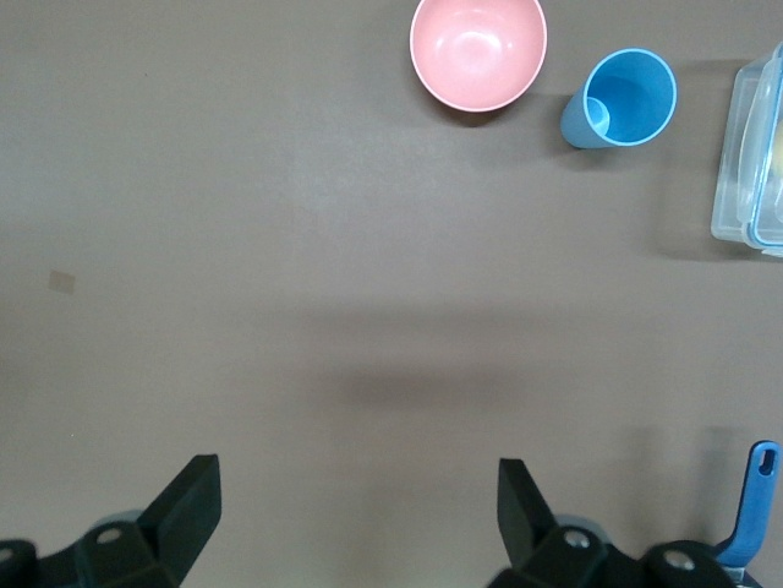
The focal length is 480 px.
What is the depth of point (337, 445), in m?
0.58
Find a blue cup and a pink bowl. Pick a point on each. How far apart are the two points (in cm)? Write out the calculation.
Blue cup: at (624, 104), depth ≈ 48.5 cm
Pink bowl: at (477, 49), depth ≈ 50.0 cm
Difference in the image plane ≈ 16.2 cm
Depth difference = 50.0 - 48.5 = 1.5 cm
Total distance = sqrt(difference in the image plane^2 + depth difference^2) = sqrt(16.2^2 + 1.5^2) = 16.3 cm
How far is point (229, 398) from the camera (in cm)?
57.8
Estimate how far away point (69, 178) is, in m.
0.54
